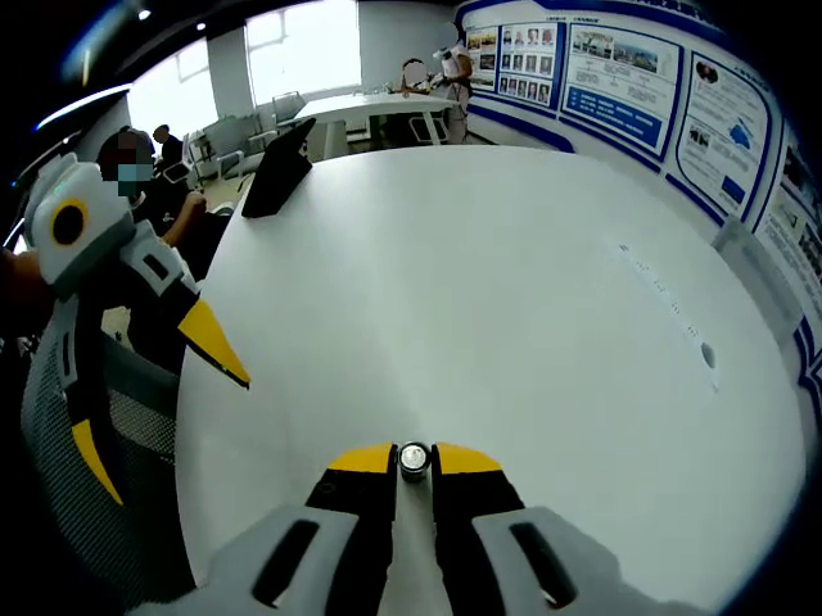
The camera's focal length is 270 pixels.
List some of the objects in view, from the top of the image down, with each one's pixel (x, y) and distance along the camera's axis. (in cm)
- gray office chair: [285, 107]; 265.0 cm
- white desk: [333, 112]; 135.4 cm
- gray office chair: [423, 136]; 187.2 cm
- black tablet: [281, 168]; 39.2 cm
- white desk: [545, 315]; 23.3 cm

